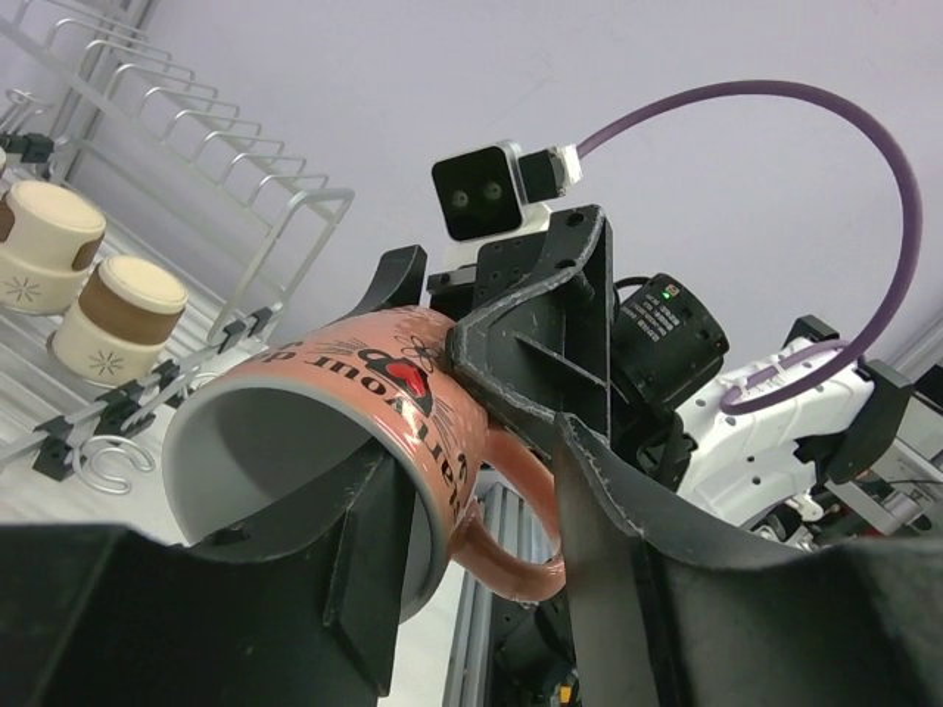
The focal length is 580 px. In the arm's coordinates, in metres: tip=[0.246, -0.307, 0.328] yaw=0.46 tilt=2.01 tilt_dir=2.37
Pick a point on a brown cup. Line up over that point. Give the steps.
Brown cup: pixel (267, 427)
Going straight down, the gripper lands at: (481, 429)
Error right in the picture ≈ -0.046 m
Error up in the picture ≈ -0.004 m
Picture right, in the arm's axes = (cos(yaw), sin(yaw)) = (cos(0.46), sin(0.46)) = (0.896, 0.444)
Picture up, in the arm's axes = (-sin(yaw), cos(yaw)) = (-0.444, 0.896)
Move = error right × picture right + error up × picture up = -0.046 × (0.896, 0.444) + (-0.004) × (-0.444, 0.896) = (-0.039, -0.024) m
Goal = tip + move = (0.246, -0.307) + (-0.039, -0.024) = (0.207, -0.331) m
Distance to move = √((-0.039)² + (-0.024)²) = 0.046 m
Already lined up (within 0.02 m)? 0.046 ≥ 0.02, so no
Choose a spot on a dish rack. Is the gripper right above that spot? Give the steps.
Dish rack: pixel (80, 442)
Going straight down, the gripper lands at: (481, 429)
Error right in the picture ≈ -0.163 m
Error up in the picture ≈ 0.206 m (measured parallel to the ground, though from here the point appears below the landing spot)
Picture right, in the arm's axes = (cos(yaw), sin(yaw)) = (cos(0.46), sin(0.46)) = (0.896, 0.444)
Picture up, in the arm's axes = (-sin(yaw), cos(yaw)) = (-0.444, 0.896)
Move = error right × picture right + error up × picture up = -0.163 × (0.896, 0.444) + 0.206 × (-0.444, 0.896) = (-0.238, 0.112) m
Goal = tip + move = (0.246, -0.307) + (-0.238, 0.112) = (0.008, -0.195) m
Distance to move = √((-0.238)² + 0.112²) = 0.263 m
Lined up (within 0.02 m)? 0.263 ≥ 0.02, so no
